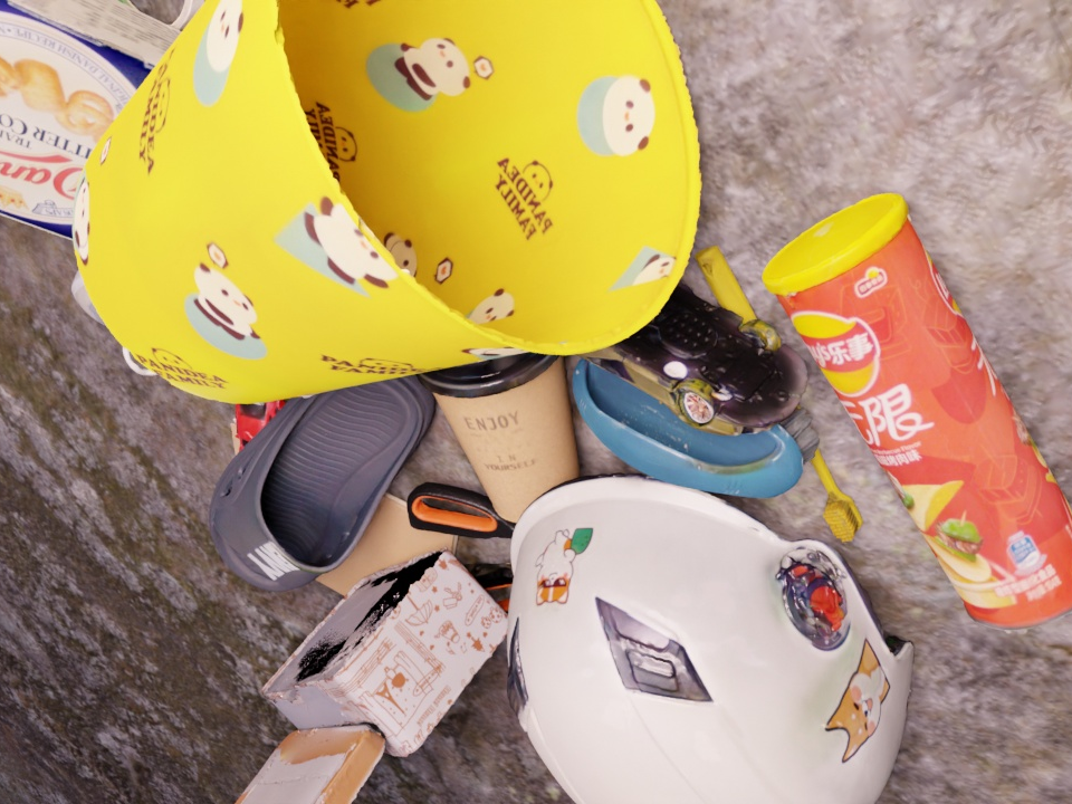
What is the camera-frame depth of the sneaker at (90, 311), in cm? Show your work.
Edges: (71, 280), (277, 409)
Real size parallel to the image plane ≈ 16.8 cm
Size in pixels = √((277 − 71)² + (409 − 280)²) = 243 px
Focal length ≈ 1020 px
Depth = focal length × real size ÷ size in pixels = 1020 × 16.8 ÷ 243 = 70.5 cm
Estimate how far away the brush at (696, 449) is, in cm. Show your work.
Edges: (571, 393), (803, 471)
Real size parallel to the image plane ≈ 13.5 cm
Size in pixels = √((803 − 571)² + (471 − 393)²) = 245 px
Depth = focal length × real size ÷ size in pixels = 1020 × 13.5 ÷ 245 = 56.2 cm
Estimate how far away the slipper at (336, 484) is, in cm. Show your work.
Edges: (410, 376), (266, 590)
Real size parallel to the image plane ≈ 18.7 cm
Size in pixels = √((410 − 266)² + (590 − 376)²) = 258 px
Depth = focal length × real size ÷ size in pixels = 1020 × 18.7 ÷ 258 = 73.9 cm
